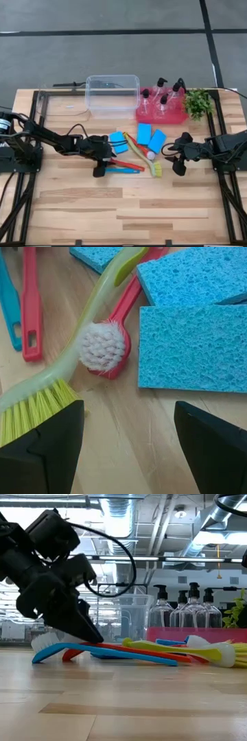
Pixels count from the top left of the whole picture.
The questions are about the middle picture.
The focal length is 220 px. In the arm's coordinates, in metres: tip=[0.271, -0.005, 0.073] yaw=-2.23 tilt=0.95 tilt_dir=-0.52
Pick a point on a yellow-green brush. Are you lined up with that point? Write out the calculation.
Yellow-green brush: at (68, 356)
Spot straight below the gripper: (141, 450)
Offset right in the image ≈ -0.050 m
Offset up in the image ≈ 0.063 m
Image right, in the arm's axes = (cos(yaw), sin(yaw)) = (cos(-2.23), sin(-2.23)) = (-0.612, -0.790)
Image up, in the arm's axes = (-sin(yaw), cos(yaw)) = (0.790, -0.612)
Move = offset right · image right + offset up · image up = -0.050 · (-0.612, -0.790) + 0.063 · (0.790, -0.612) = (0.080, 0.001) m
New position = tip + move = (0.271, -0.005) + (0.080, 0.001) = (0.351, -0.004) m
Length of the move = √(0.080² + 0.001²) = 0.080 m
Lined up (within 0.02 m)? 0.080 ≥ 0.02, so no
